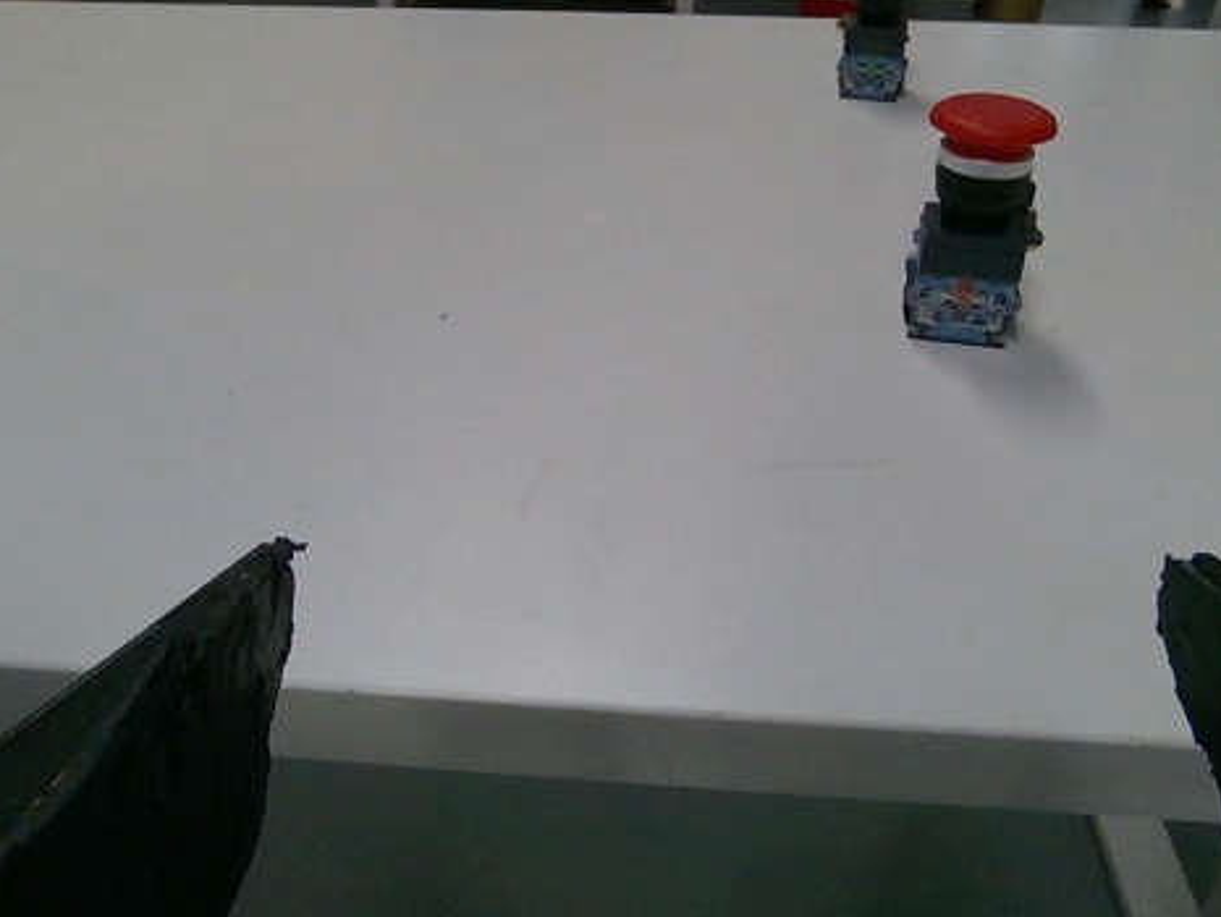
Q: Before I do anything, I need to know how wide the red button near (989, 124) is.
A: 3.5 cm.
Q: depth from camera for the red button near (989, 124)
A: 31.2 cm.
